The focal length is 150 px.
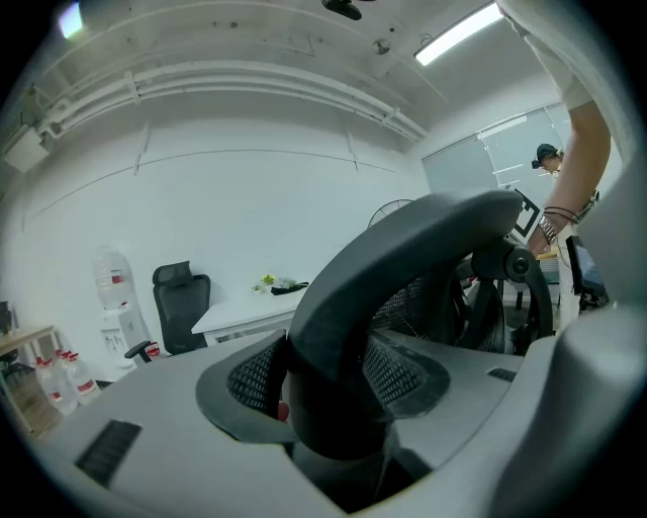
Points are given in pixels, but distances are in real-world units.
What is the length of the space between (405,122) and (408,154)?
0.862 meters

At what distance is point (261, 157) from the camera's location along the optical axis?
1512mm

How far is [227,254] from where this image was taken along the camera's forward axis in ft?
4.294

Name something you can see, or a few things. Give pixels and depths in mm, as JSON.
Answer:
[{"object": "desk", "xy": [253, 309], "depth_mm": 961}]

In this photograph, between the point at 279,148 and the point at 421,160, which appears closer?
the point at 279,148

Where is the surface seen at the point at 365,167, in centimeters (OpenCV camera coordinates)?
(61.4, -138.2, 222.2)

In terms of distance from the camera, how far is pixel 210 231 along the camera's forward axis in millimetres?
1249

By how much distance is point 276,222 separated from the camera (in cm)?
154.1

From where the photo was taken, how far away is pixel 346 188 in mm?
1996

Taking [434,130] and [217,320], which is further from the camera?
[434,130]

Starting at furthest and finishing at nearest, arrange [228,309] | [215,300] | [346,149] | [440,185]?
[440,185]
[346,149]
[215,300]
[228,309]

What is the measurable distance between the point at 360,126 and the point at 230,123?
215.4cm

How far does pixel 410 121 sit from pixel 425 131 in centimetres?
51.2

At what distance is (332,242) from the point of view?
71.63 inches

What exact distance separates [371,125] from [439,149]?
1.388 m

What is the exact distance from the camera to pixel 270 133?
158.4 centimetres

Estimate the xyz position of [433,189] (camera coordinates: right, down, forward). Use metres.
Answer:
(2.076, -1.276, 2.551)

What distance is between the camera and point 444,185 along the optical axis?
7.739 ft
